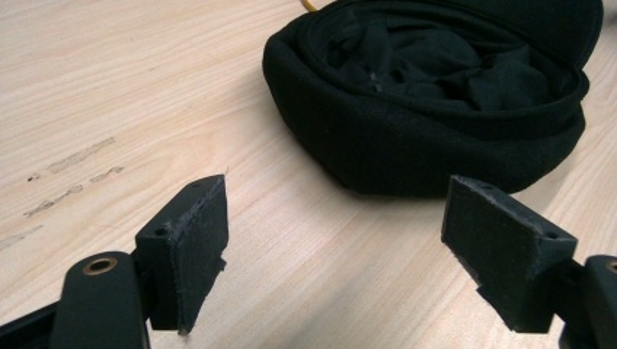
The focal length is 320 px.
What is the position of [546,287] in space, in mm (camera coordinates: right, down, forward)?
(51, 24, 67)

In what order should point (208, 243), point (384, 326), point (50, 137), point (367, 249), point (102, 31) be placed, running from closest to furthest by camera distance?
point (208, 243) < point (384, 326) < point (367, 249) < point (50, 137) < point (102, 31)

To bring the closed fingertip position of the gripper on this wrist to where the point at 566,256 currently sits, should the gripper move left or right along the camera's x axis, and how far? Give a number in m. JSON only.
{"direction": "right", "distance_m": 0.044}

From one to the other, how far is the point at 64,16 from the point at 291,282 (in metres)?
0.33

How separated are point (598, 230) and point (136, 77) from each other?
343 millimetres

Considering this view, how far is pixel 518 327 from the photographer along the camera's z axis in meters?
0.07

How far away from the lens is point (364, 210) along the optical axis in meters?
0.19

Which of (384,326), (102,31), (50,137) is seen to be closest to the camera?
(384,326)

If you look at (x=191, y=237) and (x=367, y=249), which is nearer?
(x=191, y=237)

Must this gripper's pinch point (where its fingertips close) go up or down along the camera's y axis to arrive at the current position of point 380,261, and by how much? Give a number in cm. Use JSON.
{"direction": "down", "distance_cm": 4.0}

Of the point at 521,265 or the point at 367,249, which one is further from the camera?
the point at 367,249

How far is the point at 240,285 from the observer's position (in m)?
0.16

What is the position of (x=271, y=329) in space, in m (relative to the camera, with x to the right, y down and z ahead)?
(-0.017, 0.072, 0.147)

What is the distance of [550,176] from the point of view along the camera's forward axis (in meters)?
0.22

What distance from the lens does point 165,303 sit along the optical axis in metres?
0.07

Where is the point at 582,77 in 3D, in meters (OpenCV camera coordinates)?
(0.183, -0.065, 0.209)

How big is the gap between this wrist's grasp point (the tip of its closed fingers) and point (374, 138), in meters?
0.06

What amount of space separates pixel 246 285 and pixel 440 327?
9.7 centimetres

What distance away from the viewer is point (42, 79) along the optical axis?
0.24 m

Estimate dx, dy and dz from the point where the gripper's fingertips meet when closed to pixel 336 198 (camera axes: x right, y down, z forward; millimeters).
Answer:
(8, 7, 82)

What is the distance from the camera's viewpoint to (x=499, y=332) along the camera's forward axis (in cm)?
15.4

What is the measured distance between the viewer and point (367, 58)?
0.702ft

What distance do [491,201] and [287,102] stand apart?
0.14 metres

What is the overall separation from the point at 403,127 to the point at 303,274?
0.09 metres

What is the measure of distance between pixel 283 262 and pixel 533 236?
0.12 meters

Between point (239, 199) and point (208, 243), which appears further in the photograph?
point (239, 199)

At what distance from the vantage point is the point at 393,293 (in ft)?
0.53
